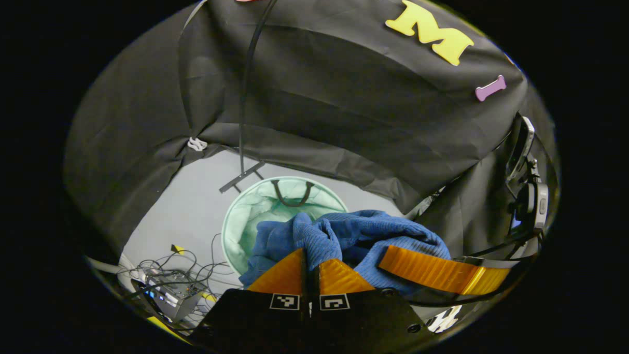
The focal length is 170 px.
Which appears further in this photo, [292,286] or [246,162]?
[246,162]

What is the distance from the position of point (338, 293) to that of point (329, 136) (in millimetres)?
763

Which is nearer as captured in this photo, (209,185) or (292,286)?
(292,286)

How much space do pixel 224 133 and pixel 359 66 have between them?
0.74 meters

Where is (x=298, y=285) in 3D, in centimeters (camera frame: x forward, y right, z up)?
(7.6, -0.9, -7.1)

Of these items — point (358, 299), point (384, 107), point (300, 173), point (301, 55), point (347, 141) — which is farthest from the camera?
point (300, 173)

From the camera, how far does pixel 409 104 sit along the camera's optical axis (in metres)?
0.55

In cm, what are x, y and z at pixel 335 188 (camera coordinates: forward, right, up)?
(97.7, 12.3, -7.7)

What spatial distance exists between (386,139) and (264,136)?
61.4 centimetres

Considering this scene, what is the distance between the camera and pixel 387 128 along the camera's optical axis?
2.238 feet

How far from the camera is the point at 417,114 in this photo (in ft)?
1.90

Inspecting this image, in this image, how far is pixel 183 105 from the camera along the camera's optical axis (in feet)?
1.73

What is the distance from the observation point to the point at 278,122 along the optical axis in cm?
73.1

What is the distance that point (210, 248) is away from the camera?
0.55 metres

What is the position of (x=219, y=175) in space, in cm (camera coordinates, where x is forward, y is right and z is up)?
(76.4, -49.7, 1.0)

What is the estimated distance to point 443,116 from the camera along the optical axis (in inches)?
21.27

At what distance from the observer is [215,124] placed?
71.8 cm

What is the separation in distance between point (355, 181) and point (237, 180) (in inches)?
26.38

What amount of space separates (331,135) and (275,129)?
27.3 centimetres

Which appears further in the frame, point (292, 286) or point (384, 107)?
point (384, 107)

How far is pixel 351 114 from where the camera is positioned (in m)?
0.65

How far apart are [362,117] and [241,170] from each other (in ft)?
2.09

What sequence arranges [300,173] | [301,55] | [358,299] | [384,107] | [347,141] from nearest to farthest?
[358,299] → [301,55] → [384,107] → [347,141] → [300,173]
